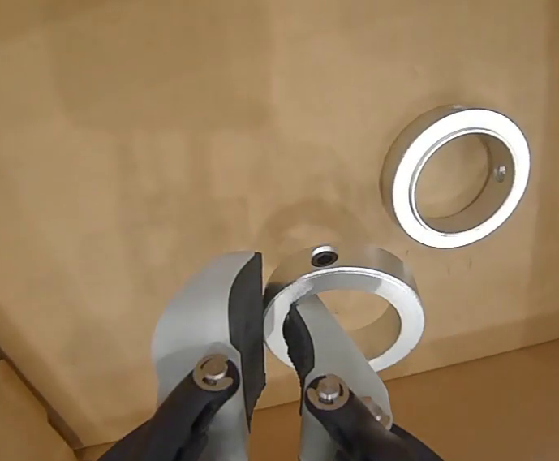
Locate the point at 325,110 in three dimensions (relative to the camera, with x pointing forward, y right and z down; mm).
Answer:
(140, 16, -41)

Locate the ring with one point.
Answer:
(457,174)

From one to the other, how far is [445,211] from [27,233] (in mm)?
164

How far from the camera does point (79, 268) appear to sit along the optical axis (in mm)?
155

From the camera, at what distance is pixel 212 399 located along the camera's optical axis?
0.078 m

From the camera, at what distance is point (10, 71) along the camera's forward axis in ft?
0.425

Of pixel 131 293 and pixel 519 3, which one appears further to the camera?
pixel 131 293

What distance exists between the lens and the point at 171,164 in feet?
0.470

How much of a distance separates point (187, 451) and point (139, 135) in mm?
107

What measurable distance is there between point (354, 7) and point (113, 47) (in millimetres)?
77

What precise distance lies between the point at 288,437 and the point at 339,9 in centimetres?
17.5

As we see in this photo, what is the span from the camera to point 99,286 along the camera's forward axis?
6.27 inches

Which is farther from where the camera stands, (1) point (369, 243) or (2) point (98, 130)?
(1) point (369, 243)

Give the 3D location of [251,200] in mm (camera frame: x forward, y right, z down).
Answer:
(150, -11, -11)

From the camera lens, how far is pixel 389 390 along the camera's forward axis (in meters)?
0.185

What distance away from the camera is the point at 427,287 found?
6.64 inches

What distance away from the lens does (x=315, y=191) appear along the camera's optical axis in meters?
0.150
